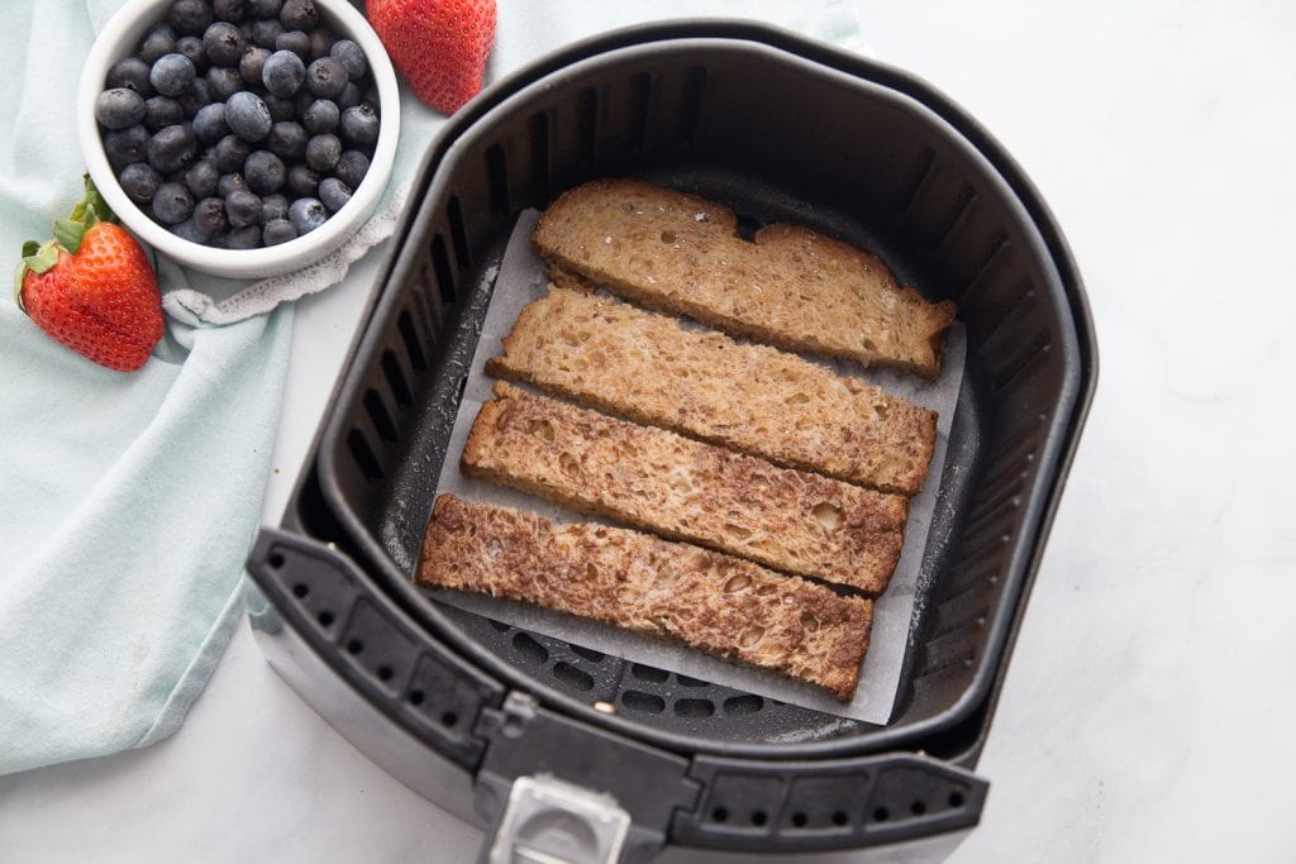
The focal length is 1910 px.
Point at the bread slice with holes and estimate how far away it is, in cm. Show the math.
Position in the image: (649, 588)
Edge pixels: (428, 530), (867, 647)
Span in pixels = √((867 - 428)² + (647 - 530)²) = 454 px
Real span ≈ 12.2 cm
Depth = focal length · real span / span in pixels = 1910 · 12.2 / 454 = 51.3 cm
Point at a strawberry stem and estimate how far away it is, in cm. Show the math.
Position in the image: (62, 237)
Edge pixels: (13, 299), (103, 196)
Span in pixels = √((103 - 13)² + (299 - 196)²) = 137 px
Real span ≈ 3.7 cm
Depth = focal length · real span / span in pixels = 1910 · 3.7 / 137 = 51.6 cm
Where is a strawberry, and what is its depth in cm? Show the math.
Position in the image: (93, 287)
Edge pixels: (58, 220), (137, 368)
Span in pixels = √((137 - 58)² + (368 - 220)²) = 168 px
Real span ≈ 4.5 cm
Depth = focal length · real span / span in pixels = 1910 · 4.5 / 168 = 51.2 cm
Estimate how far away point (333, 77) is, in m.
0.522
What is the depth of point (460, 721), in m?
0.436
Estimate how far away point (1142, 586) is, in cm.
54.5
